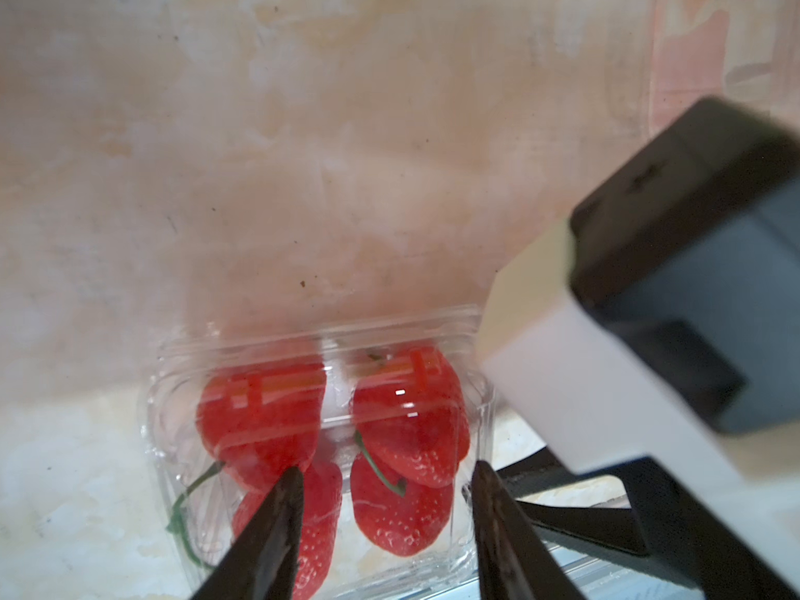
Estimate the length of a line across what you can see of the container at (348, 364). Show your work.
True size ≈ 14.2 cm
Opposite edges: (160, 486), (491, 445)
Apparent size = √((491 - 160)² + (486 - 445)²) = 334 px
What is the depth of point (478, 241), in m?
0.134
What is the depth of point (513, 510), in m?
0.075
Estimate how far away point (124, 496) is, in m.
0.128
